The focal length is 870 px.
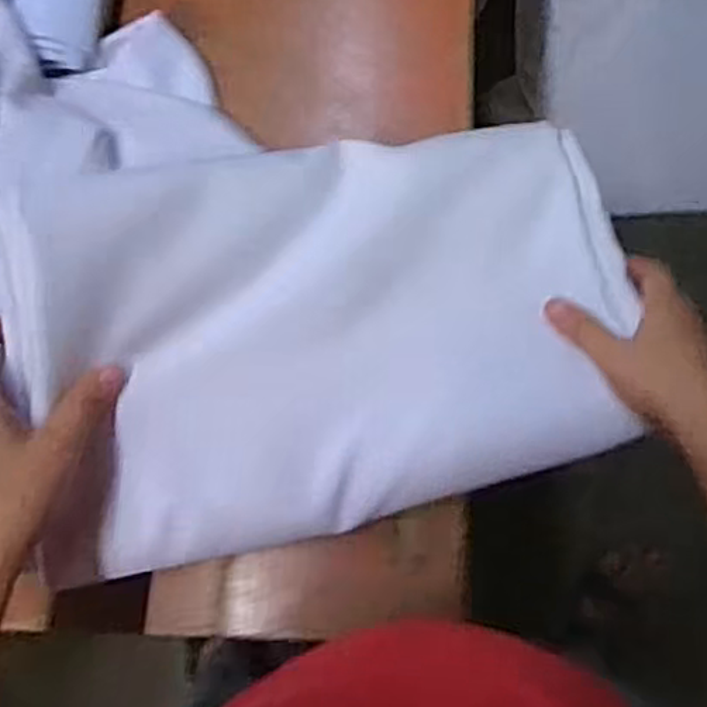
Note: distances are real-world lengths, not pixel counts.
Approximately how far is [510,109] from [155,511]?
111.4 cm

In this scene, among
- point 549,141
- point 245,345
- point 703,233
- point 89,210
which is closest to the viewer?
point 89,210

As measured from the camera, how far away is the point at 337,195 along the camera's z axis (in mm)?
520

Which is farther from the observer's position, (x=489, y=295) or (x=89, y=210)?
(x=489, y=295)

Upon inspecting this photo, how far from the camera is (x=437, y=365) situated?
0.536 meters

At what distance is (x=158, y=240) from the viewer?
0.488m

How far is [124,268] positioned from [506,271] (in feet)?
0.746

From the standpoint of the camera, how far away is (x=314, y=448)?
523 millimetres

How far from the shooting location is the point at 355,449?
0.527m

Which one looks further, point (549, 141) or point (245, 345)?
point (549, 141)

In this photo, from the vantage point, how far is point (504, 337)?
1.778 feet

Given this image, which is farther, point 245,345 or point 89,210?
point 245,345

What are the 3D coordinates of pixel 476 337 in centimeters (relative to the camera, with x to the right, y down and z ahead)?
(7.7, -1.2, 53.9)

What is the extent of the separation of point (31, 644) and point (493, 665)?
298 mm

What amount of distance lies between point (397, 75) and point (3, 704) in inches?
18.42

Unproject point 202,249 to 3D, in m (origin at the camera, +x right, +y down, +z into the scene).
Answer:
(-0.084, -0.060, 0.499)

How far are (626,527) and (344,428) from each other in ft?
2.875

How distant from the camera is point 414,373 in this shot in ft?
1.751

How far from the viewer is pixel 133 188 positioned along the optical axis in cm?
47.7

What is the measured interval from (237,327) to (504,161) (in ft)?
0.658

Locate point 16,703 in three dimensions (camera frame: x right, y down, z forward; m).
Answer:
(-0.190, 0.195, 0.551)

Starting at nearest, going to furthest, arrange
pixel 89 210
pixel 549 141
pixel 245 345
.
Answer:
pixel 89 210, pixel 245 345, pixel 549 141

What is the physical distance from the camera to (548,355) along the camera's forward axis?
1.788 feet
